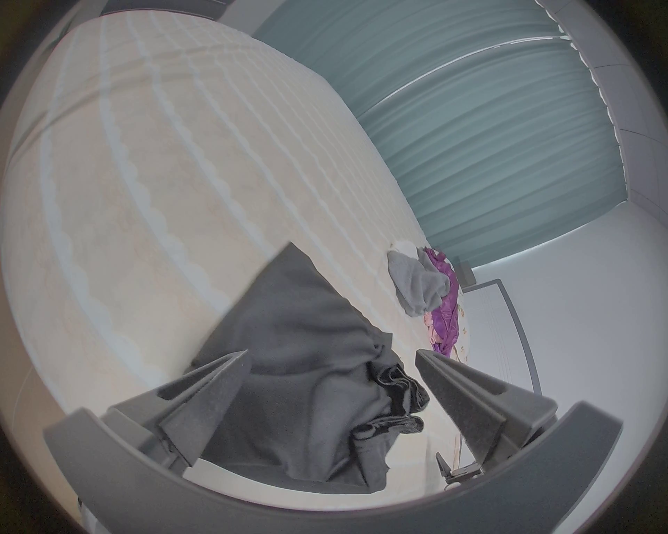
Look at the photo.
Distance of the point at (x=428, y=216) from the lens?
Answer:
Approximately 57.7 inches
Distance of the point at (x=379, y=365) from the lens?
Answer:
Approximately 8.8 inches
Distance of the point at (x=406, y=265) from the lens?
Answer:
Approximately 17.1 inches
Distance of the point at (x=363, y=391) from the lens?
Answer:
Approximately 7.5 inches
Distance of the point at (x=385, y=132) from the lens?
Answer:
Approximately 47.4 inches
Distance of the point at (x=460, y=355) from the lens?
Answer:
Approximately 33.8 inches
